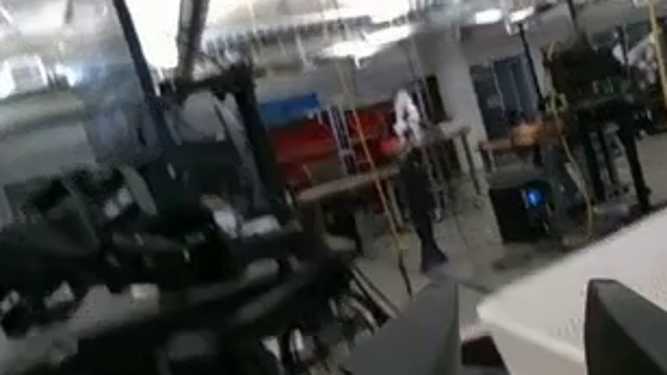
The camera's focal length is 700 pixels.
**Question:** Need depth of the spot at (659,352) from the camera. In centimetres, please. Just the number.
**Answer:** 7

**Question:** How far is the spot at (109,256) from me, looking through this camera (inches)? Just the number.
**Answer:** 25

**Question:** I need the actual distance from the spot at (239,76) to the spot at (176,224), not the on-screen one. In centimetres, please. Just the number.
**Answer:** 94

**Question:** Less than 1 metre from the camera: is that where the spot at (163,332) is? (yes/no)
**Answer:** yes

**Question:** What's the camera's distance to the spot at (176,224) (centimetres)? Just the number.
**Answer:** 72

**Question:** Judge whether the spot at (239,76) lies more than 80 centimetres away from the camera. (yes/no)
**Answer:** yes

